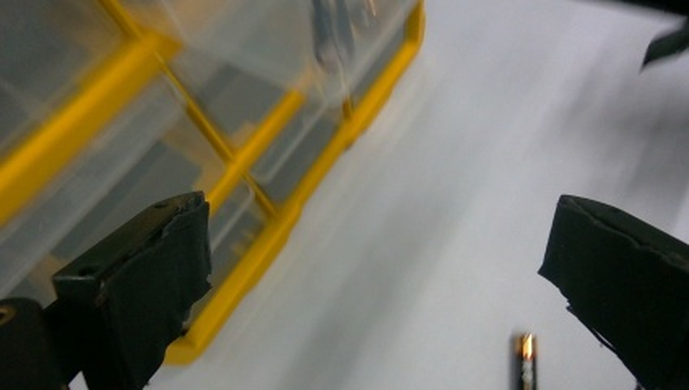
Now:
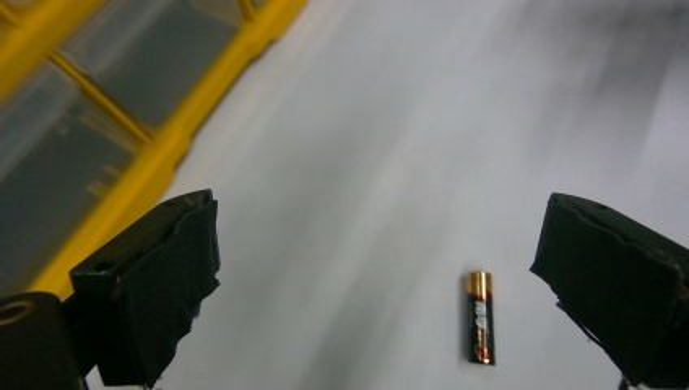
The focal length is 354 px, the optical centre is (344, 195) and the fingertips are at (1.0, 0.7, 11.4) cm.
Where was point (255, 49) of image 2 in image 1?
[350, 140]
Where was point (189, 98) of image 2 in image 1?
[304, 180]
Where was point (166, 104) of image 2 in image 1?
[290, 186]
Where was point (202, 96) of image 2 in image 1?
[313, 179]
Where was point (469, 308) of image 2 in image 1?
[517, 366]
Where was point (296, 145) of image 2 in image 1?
[380, 219]
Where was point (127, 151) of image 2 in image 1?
[259, 221]
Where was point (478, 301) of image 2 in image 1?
[524, 360]
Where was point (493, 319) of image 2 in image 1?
[537, 375]
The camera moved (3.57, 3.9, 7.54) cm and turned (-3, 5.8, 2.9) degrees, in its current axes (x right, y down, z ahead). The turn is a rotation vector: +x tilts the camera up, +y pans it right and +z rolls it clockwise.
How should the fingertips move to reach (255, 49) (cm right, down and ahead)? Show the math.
In image 1: (350, 140)
Lens distortion: small
Without the rotation = (350, 140) rotated by (3, -5.8, -2.9) degrees = (311, 121)
Shift in y = 121 - 49 = 72 px
Pixels from centre = 121 - 195 = -74 px
Depth = (focal length × move down - pixels from centre × move ahead) / shift = (354 × 3.9 - (-74) × 7.54) / 72 = (1380.6 - (-557.96)) / 72 = 1938.56 / 72 = 26.9 cm
Right of the camera = (x - centre x) × depth / focal length = (255 - 344) × 26.9 / 354 = -6.8 cm
Down from the camera = (y - centre y) × depth / focal length = (49 - 195) × 26.9 / 354 = -11.1 cm
Offset = (right, down, depth) - fingertips = (-6.8, -11.1, 26.9) - (1.0, 0.7, 11.4) = (-7.8, -11.8, 15.5) cm
Between the fingers? no
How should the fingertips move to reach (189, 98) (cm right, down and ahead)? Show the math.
In image 1: (304, 180)
Lens distortion: small
Without the rotation = (304, 180) rotated by (3, -5.8, -2.9) degrees = (266, 164)
Shift in x = 266 - 189 = 77 px
Pixels from centre = 266 - 344 = -78 px
Depth = (focal length × move right - pixels from centre × move ahead) / shift = (354 × 3.57 - (-78) × 7.54) / 77 = (1263.78 - (-588.12)) / 77 = 1851.9 / 77 = 24.1 cm
Right of the camera = (x - centre x) × depth / focal length = (189 - 344) × 24.1 / 354 = -10.6 cm
Down from the camera = (y - centre y) × depth / focal length = (98 - 195) × 24.1 / 354 = -6.6 cm
Offset = (right, down, depth) - fingertips = (-10.6, -6.6, 24.1) - (1.0, 0.7, 11.4) = (-11.6, -7.3, 12.7) cm
Between the fingers? no
